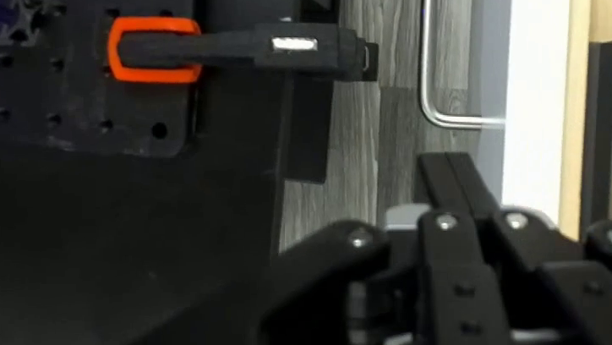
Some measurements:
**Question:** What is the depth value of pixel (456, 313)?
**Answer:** 93mm

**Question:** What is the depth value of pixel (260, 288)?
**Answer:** 107mm

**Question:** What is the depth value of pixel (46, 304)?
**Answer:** 315mm

